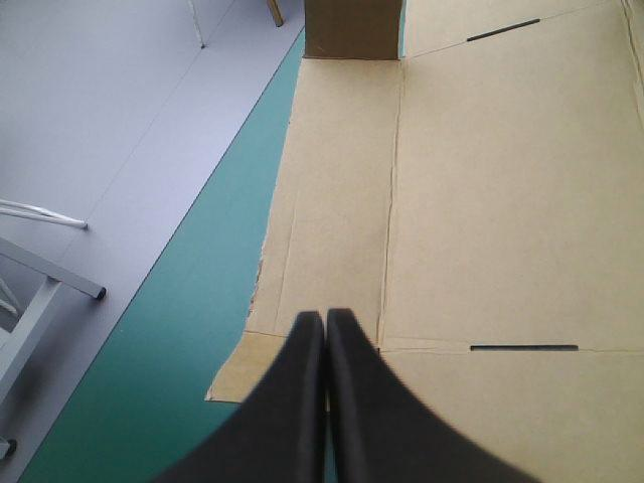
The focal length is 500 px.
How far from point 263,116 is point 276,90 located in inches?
1.47

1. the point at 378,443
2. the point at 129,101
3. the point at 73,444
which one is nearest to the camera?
the point at 378,443

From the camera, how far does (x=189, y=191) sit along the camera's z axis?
1.93 meters

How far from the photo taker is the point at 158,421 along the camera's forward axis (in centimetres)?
40.3

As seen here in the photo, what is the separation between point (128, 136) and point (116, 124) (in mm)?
179

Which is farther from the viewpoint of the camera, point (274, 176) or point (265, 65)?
point (265, 65)

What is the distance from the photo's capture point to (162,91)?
243.4 centimetres

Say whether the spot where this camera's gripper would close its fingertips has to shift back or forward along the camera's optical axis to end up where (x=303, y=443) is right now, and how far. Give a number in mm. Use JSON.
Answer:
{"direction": "back", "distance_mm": 52}

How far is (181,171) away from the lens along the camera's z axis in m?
2.02

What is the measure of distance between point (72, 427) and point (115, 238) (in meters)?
1.67

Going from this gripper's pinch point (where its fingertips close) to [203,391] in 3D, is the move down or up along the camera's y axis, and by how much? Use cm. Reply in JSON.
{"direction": "down", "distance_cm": 10.8}

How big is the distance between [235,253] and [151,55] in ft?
8.31

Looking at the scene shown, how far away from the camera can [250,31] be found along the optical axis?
2.34 m

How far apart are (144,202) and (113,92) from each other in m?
0.96

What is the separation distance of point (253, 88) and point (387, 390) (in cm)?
211.6

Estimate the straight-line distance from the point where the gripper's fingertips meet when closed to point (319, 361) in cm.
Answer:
2.6

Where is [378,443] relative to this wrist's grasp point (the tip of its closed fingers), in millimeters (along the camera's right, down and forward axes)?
(6, -2, -54)

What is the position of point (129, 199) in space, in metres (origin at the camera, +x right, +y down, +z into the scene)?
(-0.789, -0.072, 2.093)

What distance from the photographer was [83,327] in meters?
1.80

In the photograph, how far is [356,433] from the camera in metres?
0.07

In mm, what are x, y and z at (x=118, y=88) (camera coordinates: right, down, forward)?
(-1064, -687, 2672)

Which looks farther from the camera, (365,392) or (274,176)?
(274,176)

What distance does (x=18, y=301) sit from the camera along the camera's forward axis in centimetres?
199.5

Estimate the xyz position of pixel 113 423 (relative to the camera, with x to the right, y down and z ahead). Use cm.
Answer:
(-17.3, 17.5, 42.5)

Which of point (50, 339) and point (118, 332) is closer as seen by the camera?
point (118, 332)

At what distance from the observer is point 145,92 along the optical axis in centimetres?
251.6

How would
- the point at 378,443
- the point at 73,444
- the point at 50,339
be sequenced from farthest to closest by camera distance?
the point at 50,339 > the point at 73,444 > the point at 378,443
